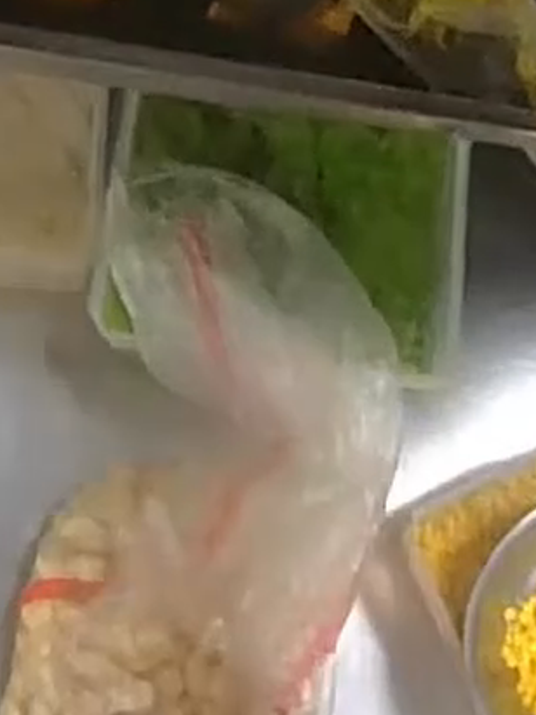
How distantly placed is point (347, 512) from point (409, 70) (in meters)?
0.298

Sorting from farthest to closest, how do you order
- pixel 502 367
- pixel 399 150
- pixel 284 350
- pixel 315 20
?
pixel 502 367
pixel 399 150
pixel 284 350
pixel 315 20

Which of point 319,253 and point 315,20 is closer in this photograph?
point 315,20

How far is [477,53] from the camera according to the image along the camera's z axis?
631mm

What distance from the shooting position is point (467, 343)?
106.5 cm

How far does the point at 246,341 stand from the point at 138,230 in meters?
0.099

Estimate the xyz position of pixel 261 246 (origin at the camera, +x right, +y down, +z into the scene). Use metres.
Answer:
(-0.004, -0.072, 0.807)

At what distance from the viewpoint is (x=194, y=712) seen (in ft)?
2.791

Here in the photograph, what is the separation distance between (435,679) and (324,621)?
14.1cm

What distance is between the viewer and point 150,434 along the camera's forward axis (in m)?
0.898

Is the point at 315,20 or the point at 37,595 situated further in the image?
the point at 37,595

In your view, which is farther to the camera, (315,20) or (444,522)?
(444,522)

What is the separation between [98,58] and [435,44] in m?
0.181

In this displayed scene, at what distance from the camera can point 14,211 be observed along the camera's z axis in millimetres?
896

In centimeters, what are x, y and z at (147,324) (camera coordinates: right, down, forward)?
(-7.8, -2.1, 79.6)

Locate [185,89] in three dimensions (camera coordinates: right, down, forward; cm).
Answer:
(-4.5, -14.6, 68.2)

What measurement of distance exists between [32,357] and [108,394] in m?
0.062

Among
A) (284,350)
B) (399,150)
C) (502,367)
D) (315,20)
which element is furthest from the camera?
(502,367)

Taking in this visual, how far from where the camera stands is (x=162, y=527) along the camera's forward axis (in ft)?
2.615

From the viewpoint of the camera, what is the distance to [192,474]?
81.7 cm

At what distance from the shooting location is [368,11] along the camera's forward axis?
0.624 m

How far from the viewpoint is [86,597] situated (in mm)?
851

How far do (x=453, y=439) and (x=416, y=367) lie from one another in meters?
0.210
